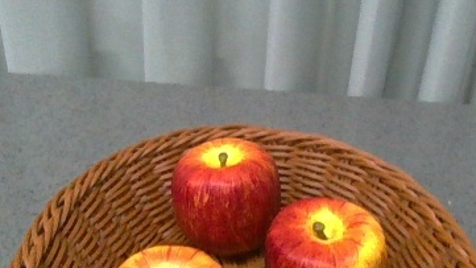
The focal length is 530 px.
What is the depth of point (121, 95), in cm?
59.1
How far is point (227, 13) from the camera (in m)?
0.622
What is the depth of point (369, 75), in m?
0.610
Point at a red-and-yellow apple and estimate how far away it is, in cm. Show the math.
Pixel: (325, 242)
Edges: (265, 245), (385, 259)
Size in the image = sqrt((385 - 265)^2 + (259 - 245)^2) = 121 px
True size ≈ 6.4 cm
Distance from the camera = focal length * true size / size in the image = 530 * 6.4 / 121 = 28.0 cm
